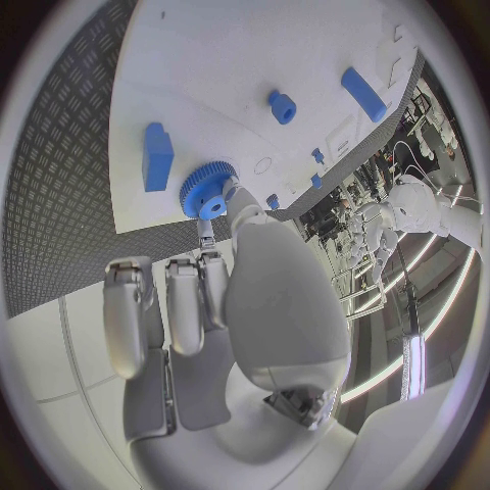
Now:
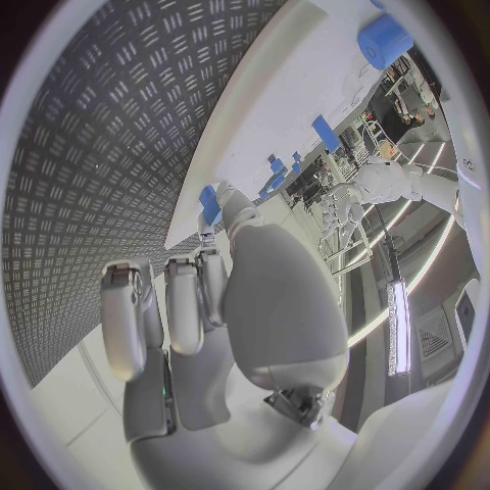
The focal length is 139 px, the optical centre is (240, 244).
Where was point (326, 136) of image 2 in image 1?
[364, 97]
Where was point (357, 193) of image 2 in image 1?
[390, 216]
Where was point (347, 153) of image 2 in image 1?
[370, 186]
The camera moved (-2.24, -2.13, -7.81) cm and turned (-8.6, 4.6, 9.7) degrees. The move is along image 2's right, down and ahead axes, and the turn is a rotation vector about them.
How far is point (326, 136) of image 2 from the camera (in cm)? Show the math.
Match in image 1: (364, 97)
Lens distortion: too large to triangulate
Depth ~ 12.8 cm
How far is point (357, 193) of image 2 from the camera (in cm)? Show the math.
Match in image 1: (390, 216)
Lens distortion: too large to triangulate
Depth ~ 27.0 cm
